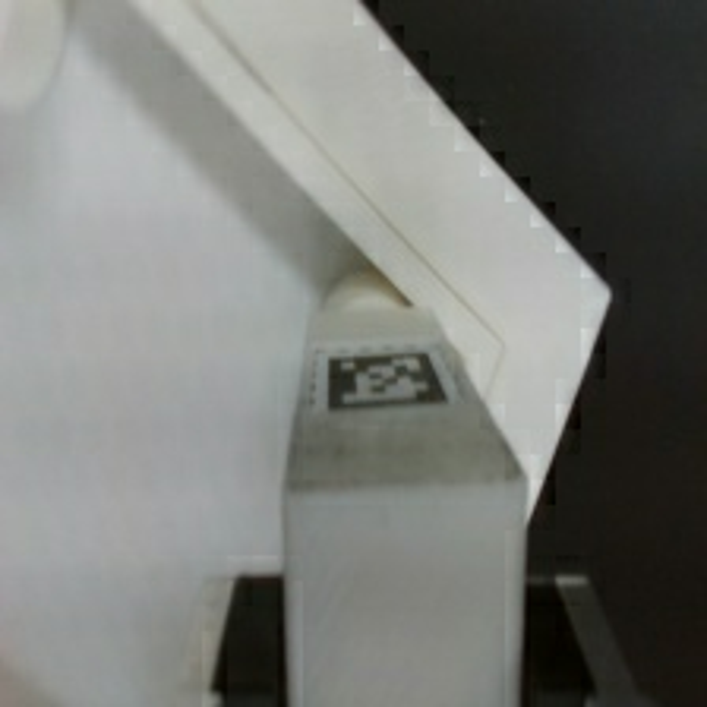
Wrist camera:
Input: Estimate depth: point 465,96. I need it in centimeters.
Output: That's 14.9cm.
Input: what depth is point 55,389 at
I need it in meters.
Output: Around 0.152m.
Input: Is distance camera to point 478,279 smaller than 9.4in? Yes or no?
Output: Yes.
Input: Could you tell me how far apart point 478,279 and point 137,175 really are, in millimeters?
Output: 98mm
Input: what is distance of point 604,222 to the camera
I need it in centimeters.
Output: Maybe 15.7cm.
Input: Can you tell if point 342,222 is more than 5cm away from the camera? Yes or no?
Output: Yes.
